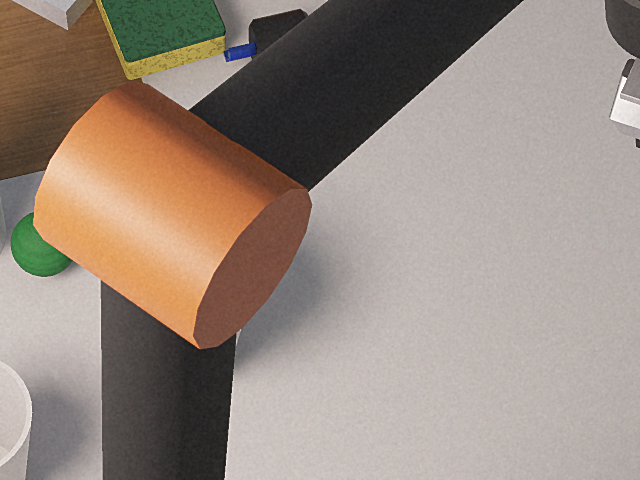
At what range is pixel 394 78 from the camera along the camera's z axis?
796 millimetres

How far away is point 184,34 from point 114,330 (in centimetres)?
65.1

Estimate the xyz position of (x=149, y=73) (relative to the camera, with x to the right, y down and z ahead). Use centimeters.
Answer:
(-10.9, -10.6, 140.6)

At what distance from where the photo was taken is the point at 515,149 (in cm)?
138.8

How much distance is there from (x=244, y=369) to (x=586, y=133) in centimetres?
27.3

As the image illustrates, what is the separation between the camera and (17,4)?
1.44 m

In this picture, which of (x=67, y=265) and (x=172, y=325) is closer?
(x=172, y=325)

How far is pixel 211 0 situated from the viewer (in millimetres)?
1410

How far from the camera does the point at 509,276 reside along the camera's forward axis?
4.394 feet

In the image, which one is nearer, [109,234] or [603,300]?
[109,234]

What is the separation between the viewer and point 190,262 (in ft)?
2.29

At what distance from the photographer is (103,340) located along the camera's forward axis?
0.79 meters

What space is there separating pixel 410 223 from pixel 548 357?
122mm

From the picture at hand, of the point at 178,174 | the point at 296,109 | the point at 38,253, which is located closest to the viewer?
the point at 178,174

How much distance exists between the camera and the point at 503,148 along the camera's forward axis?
4.553 feet

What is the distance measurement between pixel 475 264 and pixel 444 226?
0.107ft

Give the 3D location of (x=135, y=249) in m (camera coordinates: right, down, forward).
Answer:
(-0.059, 0.003, 0.707)

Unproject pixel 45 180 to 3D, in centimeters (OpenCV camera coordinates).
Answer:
(-8.9, -1.9, 71.8)

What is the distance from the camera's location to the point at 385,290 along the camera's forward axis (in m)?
1.33

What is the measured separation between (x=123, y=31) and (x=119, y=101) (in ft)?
2.24

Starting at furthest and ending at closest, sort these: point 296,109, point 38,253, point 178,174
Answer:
1. point 38,253
2. point 296,109
3. point 178,174

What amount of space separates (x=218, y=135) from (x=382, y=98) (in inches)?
3.38

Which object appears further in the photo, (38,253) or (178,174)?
(38,253)
